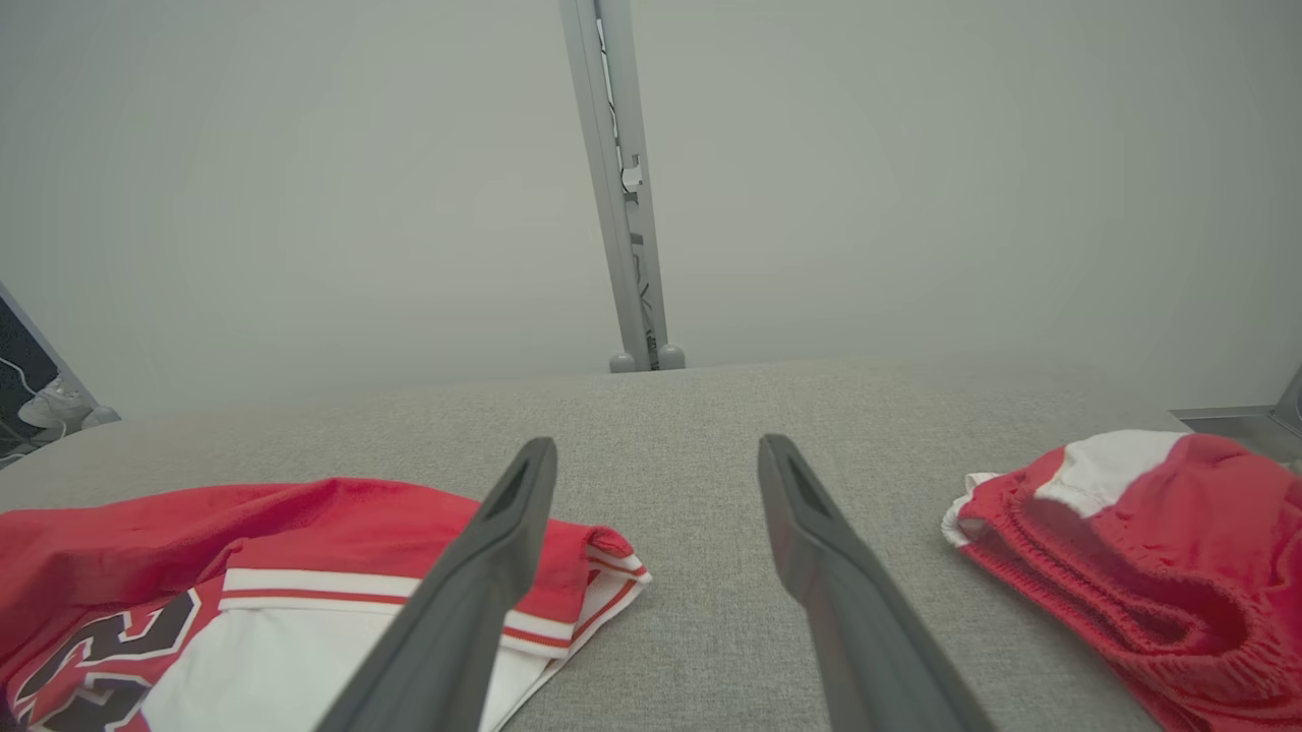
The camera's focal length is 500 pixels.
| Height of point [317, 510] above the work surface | 3.5 cm |
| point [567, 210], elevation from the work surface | 9.2 cm |
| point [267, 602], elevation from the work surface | 3.9 cm |
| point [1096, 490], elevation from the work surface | 4.2 cm |
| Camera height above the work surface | 19.9 cm |
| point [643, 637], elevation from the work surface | 0.0 cm |
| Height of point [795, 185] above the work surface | 9.4 cm |
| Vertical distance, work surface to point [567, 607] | 3.0 cm |
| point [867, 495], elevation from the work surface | 0.0 cm |
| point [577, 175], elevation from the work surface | 13.2 cm |
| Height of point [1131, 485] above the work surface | 4.2 cm |
